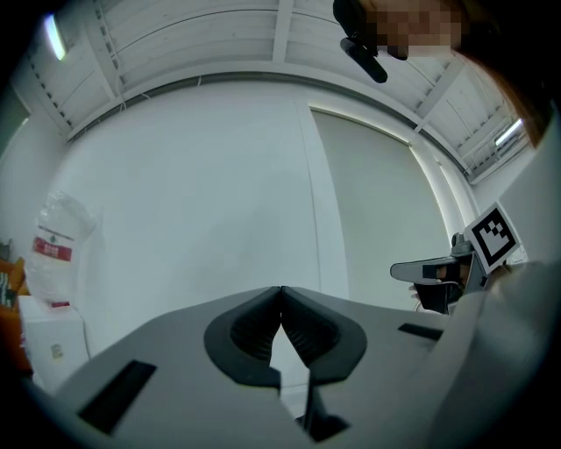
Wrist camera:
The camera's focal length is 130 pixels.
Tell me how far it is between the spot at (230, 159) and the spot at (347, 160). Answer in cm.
78.8 cm
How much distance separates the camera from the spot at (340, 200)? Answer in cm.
68.4 cm
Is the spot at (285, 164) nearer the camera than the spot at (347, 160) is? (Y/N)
Y
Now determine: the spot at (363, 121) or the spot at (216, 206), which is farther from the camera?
the spot at (363, 121)
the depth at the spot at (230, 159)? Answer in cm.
49.7 cm
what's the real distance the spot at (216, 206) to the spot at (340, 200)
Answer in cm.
61.3 cm
